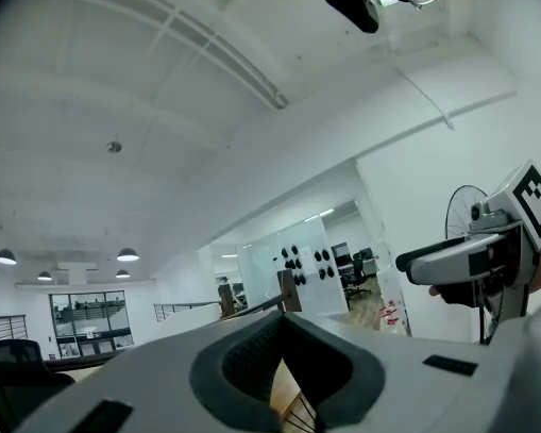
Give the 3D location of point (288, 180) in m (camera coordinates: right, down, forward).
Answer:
(0.213, -0.435, 1.904)

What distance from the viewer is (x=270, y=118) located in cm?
224.2

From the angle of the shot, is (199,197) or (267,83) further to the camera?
(199,197)

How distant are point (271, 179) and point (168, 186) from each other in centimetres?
270.0

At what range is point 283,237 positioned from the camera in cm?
424.9

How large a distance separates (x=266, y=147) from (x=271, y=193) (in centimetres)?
70.8

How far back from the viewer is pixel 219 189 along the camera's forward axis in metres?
2.763

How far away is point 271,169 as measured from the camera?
2.099 meters

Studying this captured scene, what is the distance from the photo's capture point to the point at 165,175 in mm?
3048

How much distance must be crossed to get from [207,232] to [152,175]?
67.68 inches

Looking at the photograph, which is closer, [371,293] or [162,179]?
[162,179]

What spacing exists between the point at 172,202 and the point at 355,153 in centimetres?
425.5

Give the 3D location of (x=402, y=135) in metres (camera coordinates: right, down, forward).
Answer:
(1.273, -0.833, 1.229)

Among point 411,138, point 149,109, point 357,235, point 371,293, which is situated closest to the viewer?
point 411,138

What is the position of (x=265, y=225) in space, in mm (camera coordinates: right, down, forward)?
(-154, 241, 4595)

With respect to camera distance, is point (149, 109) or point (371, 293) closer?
point (149, 109)

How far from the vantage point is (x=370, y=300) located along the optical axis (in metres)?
3.108

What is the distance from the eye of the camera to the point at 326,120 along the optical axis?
1688 mm

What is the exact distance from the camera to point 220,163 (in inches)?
112.20

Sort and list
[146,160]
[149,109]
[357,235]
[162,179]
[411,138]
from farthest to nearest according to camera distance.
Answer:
[357,235], [162,179], [146,160], [149,109], [411,138]

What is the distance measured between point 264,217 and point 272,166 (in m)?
2.632

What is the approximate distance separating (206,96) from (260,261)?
4077 millimetres

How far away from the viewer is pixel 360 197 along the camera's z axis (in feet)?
10.310
